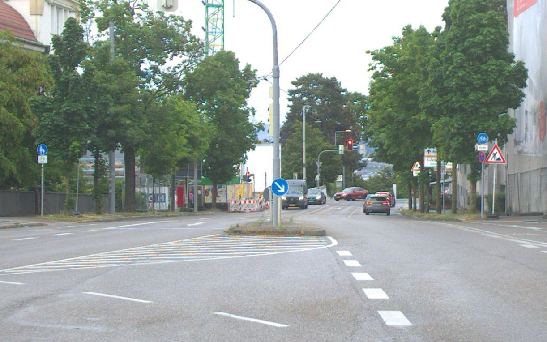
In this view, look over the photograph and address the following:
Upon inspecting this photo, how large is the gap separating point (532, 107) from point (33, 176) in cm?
2266

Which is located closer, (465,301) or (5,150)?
(465,301)

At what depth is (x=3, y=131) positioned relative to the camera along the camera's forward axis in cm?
6417

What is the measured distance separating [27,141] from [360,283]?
4694 centimetres

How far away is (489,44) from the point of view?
5908 centimetres

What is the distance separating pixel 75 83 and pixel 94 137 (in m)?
2.30

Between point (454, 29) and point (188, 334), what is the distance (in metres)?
55.9

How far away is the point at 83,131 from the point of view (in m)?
61.6

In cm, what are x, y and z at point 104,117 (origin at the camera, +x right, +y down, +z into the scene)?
(-685, -213, 6224)

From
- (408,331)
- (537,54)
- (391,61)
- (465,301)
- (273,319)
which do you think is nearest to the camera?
(408,331)

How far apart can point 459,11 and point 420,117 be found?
1020cm

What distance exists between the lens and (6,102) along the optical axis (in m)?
66.5

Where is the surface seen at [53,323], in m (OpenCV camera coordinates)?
(-2.09, 1.44, 14.59)

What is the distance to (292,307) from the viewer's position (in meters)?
16.4

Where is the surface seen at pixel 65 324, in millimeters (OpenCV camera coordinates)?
(-1988, 1457, 14673)

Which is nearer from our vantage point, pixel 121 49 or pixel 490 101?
pixel 490 101

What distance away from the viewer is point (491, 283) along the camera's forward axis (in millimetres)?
20055

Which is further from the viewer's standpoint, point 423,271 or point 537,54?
point 537,54

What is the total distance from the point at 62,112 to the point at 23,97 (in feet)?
16.0

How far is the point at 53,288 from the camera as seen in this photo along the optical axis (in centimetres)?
1834

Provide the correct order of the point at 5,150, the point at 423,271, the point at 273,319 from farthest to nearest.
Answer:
the point at 5,150
the point at 423,271
the point at 273,319

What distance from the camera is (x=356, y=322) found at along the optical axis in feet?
48.9

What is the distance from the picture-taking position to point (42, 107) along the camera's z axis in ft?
217
